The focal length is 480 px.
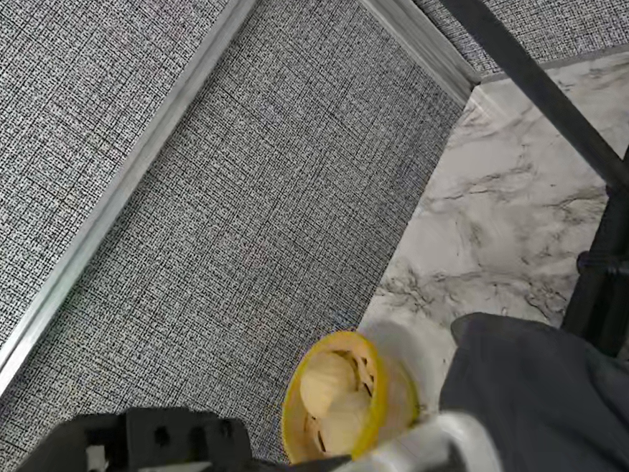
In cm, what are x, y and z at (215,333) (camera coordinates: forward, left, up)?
(69.5, 14.7, -12.8)

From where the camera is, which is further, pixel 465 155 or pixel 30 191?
pixel 465 155

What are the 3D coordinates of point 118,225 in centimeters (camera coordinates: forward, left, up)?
(61.6, 26.4, 1.3)

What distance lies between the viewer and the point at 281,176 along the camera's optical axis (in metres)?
0.734

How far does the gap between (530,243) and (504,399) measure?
0.286 meters

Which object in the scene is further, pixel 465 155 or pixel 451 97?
pixel 451 97

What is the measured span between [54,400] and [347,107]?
581mm

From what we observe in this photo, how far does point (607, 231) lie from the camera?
0.498 meters

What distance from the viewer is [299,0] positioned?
2.395 feet

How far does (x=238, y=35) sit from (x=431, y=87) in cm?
37.1

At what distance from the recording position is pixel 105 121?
1.936 feet

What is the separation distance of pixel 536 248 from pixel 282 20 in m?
0.456

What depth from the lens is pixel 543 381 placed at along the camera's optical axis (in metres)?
0.354

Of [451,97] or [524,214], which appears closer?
[524,214]

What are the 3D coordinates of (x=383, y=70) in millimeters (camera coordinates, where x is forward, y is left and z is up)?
(819, -113, 265)

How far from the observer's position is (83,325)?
1.977ft

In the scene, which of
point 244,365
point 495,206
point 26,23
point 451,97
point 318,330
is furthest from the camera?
point 451,97

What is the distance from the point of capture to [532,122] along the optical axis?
69.9 cm

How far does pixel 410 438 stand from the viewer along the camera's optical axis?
0.086 m

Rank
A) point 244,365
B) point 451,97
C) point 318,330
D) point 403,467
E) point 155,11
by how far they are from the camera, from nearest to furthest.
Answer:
point 403,467
point 155,11
point 244,365
point 318,330
point 451,97

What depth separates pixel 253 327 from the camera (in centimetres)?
72.5

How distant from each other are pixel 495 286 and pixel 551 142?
0.644 ft

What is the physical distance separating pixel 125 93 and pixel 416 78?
0.506 meters
